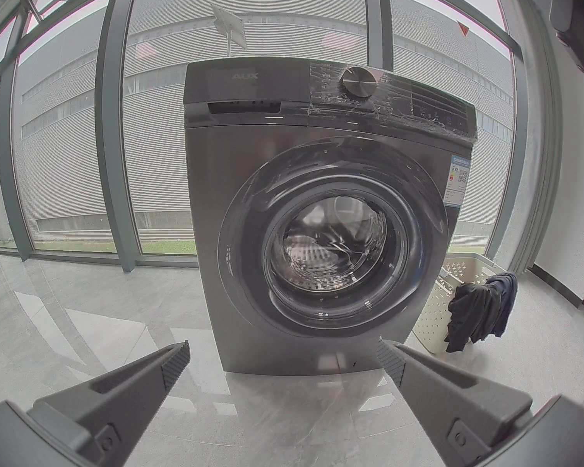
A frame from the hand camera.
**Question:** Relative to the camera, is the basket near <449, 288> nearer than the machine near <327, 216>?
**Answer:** no

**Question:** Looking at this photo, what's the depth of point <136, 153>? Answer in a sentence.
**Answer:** In camera coordinates, point <136, 153> has a depth of 93.6 cm.

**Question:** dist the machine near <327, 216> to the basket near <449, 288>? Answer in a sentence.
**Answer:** The distance from the machine near <327, 216> to the basket near <449, 288> is 56.6 cm.

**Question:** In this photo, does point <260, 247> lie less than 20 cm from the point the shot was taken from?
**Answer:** no

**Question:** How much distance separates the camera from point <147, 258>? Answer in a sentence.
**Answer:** Point <147, 258> is at a depth of 113.8 cm.

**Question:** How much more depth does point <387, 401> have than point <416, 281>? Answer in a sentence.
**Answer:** The additional distance from the camera to point <387, 401>, beyond point <416, 281>, is 8.2 cm.

